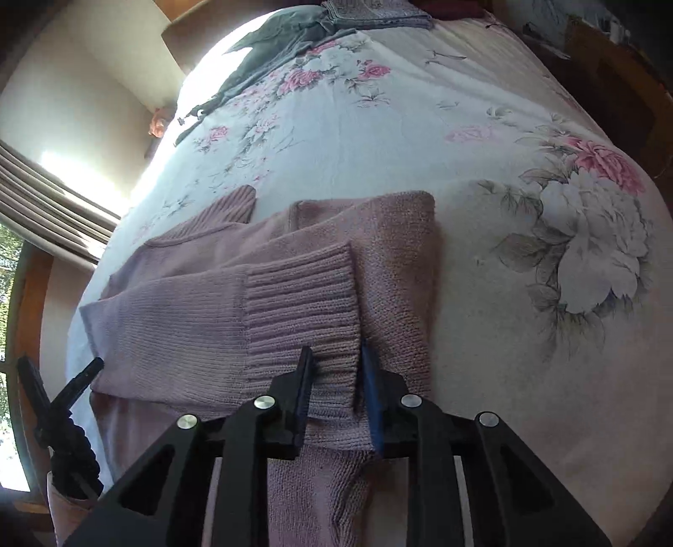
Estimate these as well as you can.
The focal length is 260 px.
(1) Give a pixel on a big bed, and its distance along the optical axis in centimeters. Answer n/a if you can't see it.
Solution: (463, 139), 27 centimetres
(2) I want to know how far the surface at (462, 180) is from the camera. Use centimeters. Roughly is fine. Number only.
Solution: 19
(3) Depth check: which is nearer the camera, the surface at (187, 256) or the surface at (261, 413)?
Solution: surface at (261, 413)
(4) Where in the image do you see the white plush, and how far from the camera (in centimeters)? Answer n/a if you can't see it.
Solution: n/a
